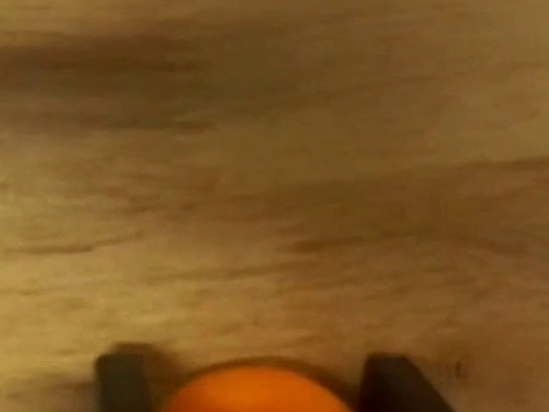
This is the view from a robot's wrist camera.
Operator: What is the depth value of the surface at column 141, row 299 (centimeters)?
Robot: Around 16.9 cm.
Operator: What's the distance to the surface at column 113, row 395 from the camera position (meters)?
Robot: Estimated at 0.147 m.
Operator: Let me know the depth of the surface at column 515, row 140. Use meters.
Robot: Close to 0.167 m.
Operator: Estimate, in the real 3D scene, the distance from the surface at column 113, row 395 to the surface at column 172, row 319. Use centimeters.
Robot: Around 2.5 cm.
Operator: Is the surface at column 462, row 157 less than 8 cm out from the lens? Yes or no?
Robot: No.
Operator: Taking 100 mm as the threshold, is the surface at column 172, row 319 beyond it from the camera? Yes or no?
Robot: Yes.
